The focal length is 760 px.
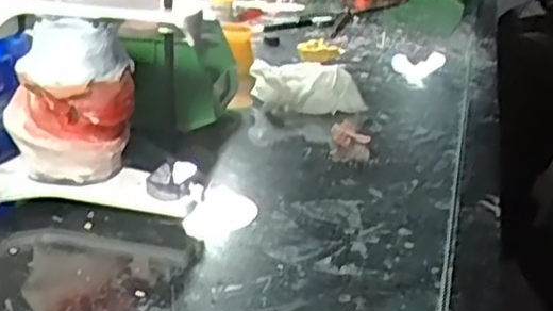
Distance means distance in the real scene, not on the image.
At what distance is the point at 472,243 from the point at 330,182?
0.127m

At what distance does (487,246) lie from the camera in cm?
51.0

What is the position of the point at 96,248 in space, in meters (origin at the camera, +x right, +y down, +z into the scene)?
(-0.127, 0.066, 0.533)

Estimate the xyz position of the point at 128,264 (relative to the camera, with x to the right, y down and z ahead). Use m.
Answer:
(-0.105, 0.077, 0.535)

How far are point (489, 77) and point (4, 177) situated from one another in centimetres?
58.4

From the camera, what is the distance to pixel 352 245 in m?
0.505

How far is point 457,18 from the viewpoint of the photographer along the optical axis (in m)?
1.338

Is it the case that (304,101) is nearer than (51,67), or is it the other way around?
(51,67)

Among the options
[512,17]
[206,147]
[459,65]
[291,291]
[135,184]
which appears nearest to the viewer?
[291,291]

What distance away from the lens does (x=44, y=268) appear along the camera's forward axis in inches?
21.50

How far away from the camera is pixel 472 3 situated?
1.308 meters

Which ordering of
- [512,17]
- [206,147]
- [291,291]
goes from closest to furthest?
[291,291] → [206,147] → [512,17]

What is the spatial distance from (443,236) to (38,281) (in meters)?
0.291

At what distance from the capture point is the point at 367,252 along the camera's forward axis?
19.43 inches

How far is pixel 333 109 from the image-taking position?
75.7 centimetres

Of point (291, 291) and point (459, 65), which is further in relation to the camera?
point (459, 65)

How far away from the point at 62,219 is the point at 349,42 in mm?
608

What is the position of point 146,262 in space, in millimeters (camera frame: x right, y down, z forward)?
(-91, 75, 528)

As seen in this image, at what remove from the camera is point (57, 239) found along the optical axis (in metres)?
0.530

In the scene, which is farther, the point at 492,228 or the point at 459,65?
the point at 459,65

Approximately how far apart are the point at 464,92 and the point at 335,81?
0.158 metres

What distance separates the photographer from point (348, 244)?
0.507 metres

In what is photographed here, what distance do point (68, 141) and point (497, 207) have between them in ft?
1.015
